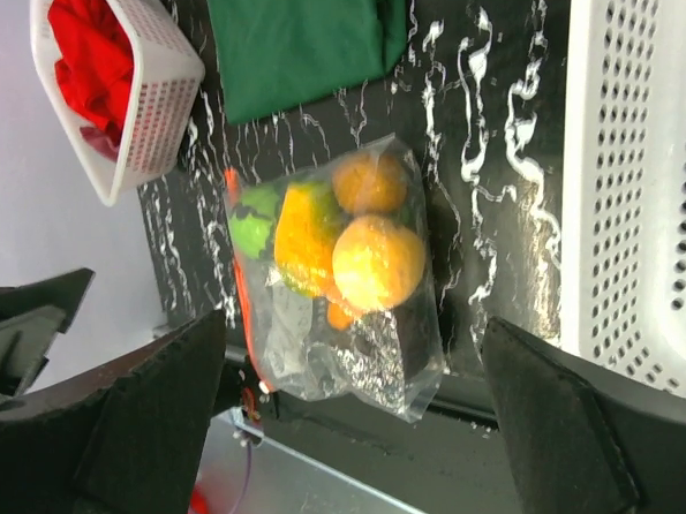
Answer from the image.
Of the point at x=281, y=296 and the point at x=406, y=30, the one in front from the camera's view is the point at x=406, y=30.
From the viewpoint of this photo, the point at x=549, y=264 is 32.4 centimeters away.
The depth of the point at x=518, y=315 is 34.8 centimeters.
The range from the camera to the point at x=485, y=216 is 35.2 centimeters.
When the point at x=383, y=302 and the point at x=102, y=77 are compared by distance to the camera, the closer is the point at x=383, y=302.
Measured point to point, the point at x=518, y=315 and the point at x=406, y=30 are 24.7 centimeters apart.
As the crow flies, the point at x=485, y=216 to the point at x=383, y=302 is 10.6 centimeters.
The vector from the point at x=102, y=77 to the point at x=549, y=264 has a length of 60.0 centimeters.
